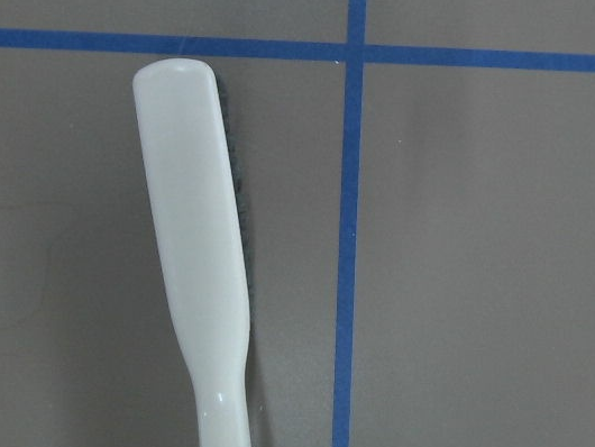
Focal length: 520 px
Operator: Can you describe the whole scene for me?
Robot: A white brush with a long handle lies bristles down on a flat grey surface, with its handle running off the bottom edge of the view. Blue lines cross the surface, one running up and down and another running side to side near the top. Nothing else is lying on the surface in view.
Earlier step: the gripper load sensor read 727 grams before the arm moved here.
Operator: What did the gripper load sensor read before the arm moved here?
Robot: It read 727 grams.
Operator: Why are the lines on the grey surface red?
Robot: The lines are blue, not red.
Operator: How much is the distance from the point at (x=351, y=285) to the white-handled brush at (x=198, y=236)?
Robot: approximately 9.4 centimetres
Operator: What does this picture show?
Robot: It shows a white brush lying on a grey surface marked with blue lines.
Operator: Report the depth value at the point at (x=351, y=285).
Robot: approximately 30.5 centimetres
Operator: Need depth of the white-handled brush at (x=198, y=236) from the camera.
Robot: approximately 27.9 centimetres
